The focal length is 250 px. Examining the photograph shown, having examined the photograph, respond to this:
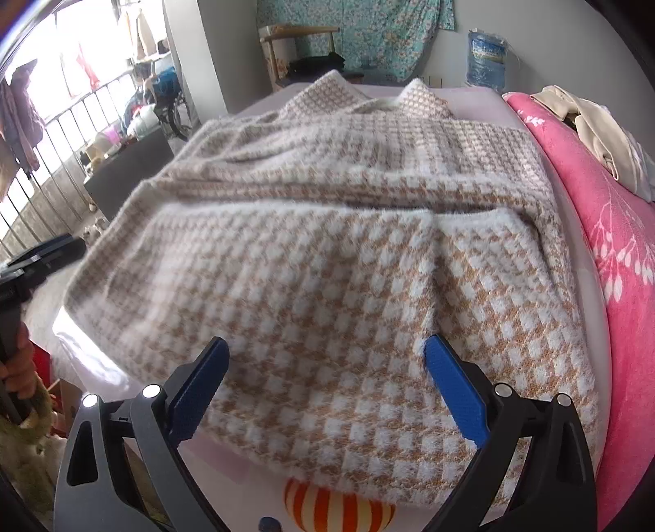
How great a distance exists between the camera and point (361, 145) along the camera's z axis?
0.659 ft

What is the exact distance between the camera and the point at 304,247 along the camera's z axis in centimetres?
14.1

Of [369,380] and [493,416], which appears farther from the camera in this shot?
[369,380]

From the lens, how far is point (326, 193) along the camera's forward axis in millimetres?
179

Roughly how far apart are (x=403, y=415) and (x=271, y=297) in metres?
0.09

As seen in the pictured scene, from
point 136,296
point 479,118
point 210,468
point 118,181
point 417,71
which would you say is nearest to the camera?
point 210,468

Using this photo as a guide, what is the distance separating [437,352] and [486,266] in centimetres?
6.9

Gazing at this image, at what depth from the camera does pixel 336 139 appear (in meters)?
0.20

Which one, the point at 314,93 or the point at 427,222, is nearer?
the point at 427,222

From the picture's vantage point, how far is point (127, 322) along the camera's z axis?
0.464ft

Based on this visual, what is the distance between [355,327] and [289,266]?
4.8 cm

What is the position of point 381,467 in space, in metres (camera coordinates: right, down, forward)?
(0.025, 0.085, 0.082)

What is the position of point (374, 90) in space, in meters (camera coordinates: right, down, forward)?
(0.116, -0.423, 0.471)

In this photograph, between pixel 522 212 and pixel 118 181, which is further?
pixel 118 181

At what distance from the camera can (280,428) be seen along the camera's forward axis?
0.10 meters

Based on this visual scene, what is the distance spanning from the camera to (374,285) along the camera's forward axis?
0.13m

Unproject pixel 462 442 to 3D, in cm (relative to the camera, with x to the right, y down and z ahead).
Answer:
(6.2, 7.8, 8.1)

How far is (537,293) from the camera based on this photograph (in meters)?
0.11

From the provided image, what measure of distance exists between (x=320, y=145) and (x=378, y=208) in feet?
0.28

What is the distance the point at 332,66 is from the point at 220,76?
0.69 meters

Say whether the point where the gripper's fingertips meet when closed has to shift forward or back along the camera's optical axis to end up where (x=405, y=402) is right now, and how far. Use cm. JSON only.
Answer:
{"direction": "back", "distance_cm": 2.9}

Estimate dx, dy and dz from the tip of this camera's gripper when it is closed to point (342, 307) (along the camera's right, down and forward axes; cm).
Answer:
(0.8, -1.8, 0.0)

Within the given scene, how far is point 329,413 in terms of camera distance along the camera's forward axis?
4.01 inches

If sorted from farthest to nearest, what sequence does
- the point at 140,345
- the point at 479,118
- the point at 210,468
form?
the point at 479,118 > the point at 140,345 > the point at 210,468

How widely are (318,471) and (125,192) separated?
5.078ft

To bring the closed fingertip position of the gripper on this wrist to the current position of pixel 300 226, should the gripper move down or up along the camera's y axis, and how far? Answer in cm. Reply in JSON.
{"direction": "up", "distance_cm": 6.3}

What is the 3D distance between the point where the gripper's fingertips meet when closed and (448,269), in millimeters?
79
